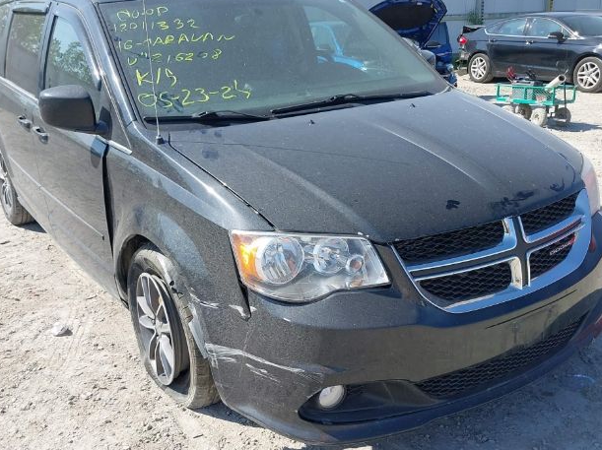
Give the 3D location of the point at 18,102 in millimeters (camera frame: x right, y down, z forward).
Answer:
(-1924, -832, 4539)

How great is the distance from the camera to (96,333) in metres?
3.99

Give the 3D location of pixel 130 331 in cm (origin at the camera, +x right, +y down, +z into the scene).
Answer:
(-102, 63, 401)

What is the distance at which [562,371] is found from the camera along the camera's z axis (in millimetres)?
3453

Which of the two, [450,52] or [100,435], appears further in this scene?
[450,52]

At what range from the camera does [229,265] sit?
98.5 inches

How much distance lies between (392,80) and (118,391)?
2231 millimetres

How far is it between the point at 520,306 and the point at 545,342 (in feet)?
1.20

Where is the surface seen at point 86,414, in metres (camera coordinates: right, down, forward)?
(-1.03, 0.91, 3.22)

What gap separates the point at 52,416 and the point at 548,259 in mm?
2349

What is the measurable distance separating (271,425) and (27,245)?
365 cm

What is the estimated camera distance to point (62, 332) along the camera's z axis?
4008 millimetres

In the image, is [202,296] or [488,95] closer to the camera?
[202,296]

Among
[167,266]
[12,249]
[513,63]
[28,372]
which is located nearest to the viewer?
[167,266]

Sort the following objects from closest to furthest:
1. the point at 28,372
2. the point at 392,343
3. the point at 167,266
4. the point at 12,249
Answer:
the point at 392,343 → the point at 167,266 → the point at 28,372 → the point at 12,249

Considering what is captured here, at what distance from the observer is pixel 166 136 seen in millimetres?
2984

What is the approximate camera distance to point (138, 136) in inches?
120

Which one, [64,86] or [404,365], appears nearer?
[404,365]

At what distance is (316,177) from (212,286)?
23.2 inches

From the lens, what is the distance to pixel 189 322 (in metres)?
2.82

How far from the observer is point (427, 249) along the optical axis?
8.16ft

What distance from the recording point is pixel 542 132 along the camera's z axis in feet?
11.4

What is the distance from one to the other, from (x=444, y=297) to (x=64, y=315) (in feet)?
8.81
